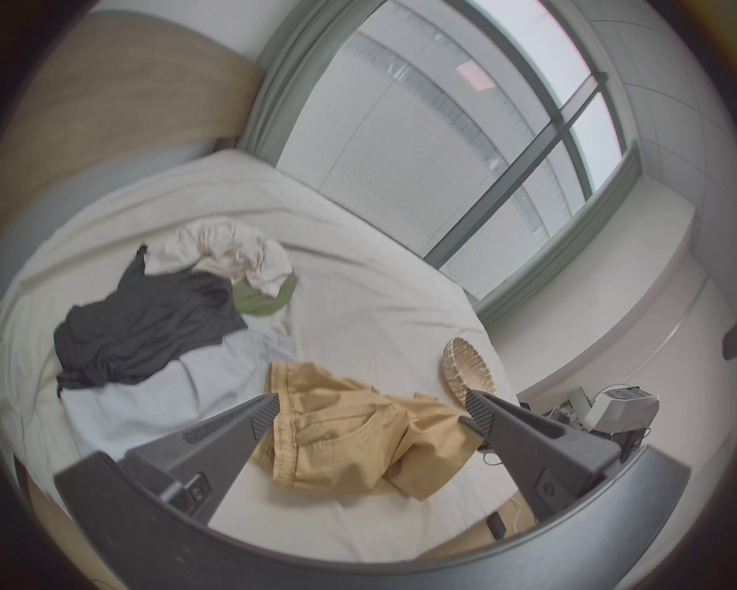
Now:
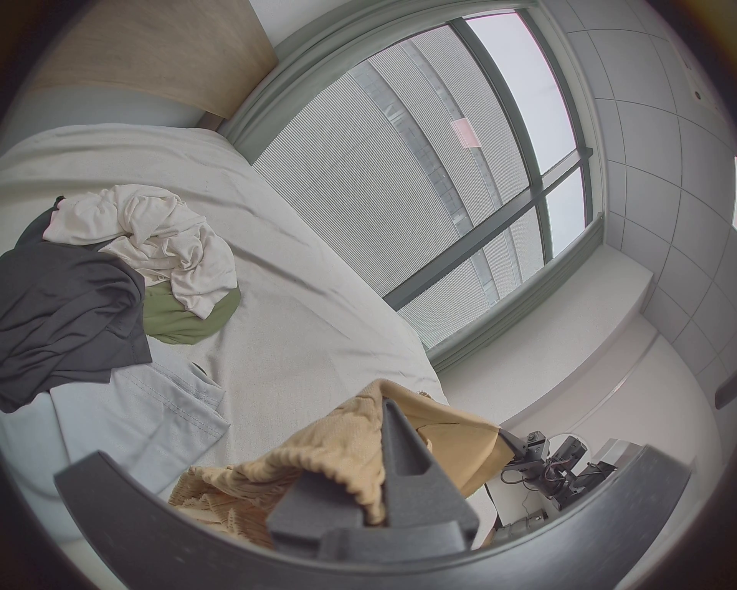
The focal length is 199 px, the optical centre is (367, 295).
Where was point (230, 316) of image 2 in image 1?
[292, 292]
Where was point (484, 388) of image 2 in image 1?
[535, 337]
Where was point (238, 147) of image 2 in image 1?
[259, 154]
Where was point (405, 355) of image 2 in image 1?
[447, 308]
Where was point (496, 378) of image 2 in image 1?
[546, 327]
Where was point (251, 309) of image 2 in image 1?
[306, 286]
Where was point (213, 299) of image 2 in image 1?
[278, 283]
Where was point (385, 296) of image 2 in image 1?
[427, 254]
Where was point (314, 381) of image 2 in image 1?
[361, 332]
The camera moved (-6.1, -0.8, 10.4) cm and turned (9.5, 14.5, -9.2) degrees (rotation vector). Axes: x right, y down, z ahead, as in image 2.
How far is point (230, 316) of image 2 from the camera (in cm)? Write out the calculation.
In image 1: (292, 292)
Lens distortion: too large to triangulate
Depth by eye ≈ 30.8 cm
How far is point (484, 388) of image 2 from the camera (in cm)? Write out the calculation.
In image 1: (535, 337)
Lens distortion: too large to triangulate
Depth by eye ≈ 166.2 cm
